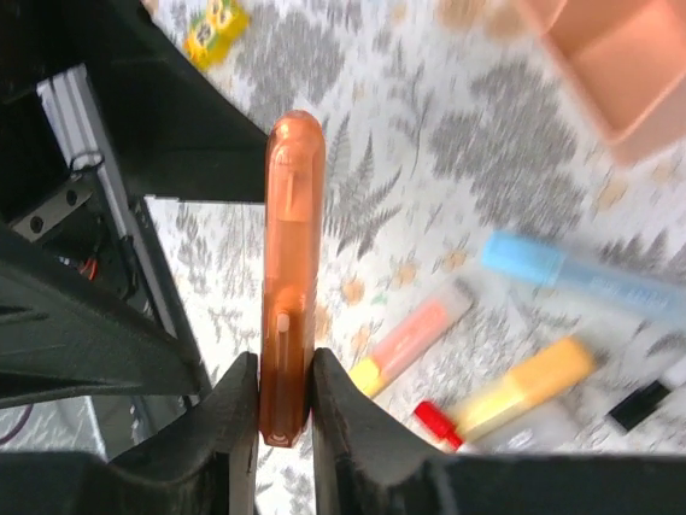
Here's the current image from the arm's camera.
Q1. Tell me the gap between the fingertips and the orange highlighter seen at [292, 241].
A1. 0.046 meters

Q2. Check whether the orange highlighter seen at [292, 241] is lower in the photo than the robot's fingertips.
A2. no

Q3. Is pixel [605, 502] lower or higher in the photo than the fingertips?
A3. lower

